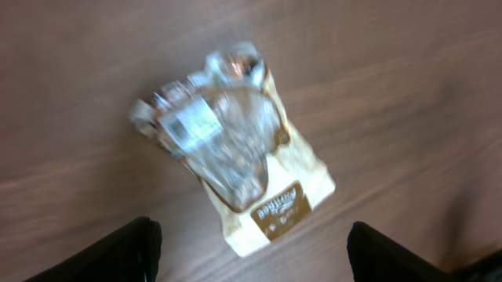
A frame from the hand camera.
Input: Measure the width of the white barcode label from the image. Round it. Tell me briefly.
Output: 5 cm
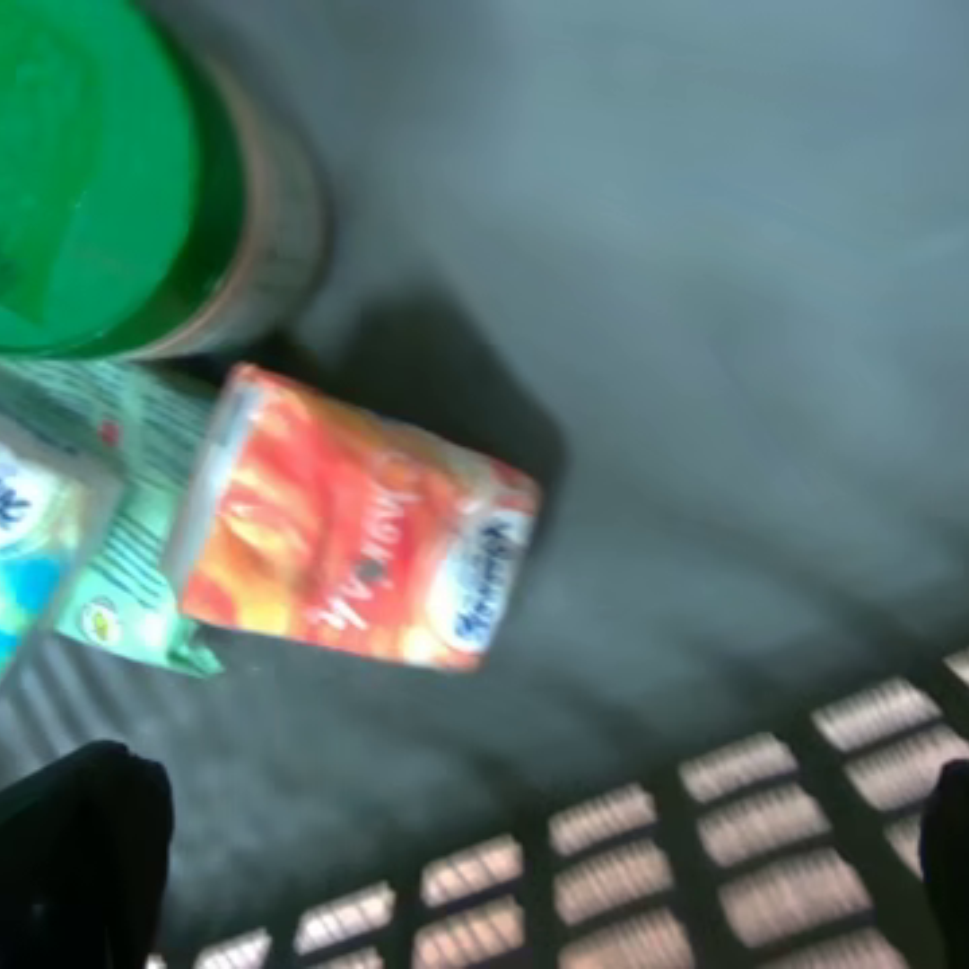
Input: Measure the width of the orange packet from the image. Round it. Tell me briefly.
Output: 5 cm
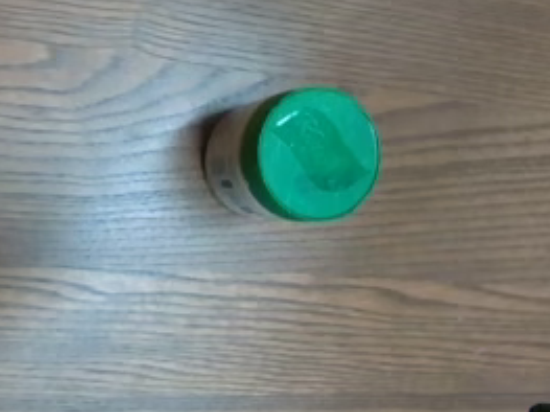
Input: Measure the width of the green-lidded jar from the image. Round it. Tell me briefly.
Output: 6 cm
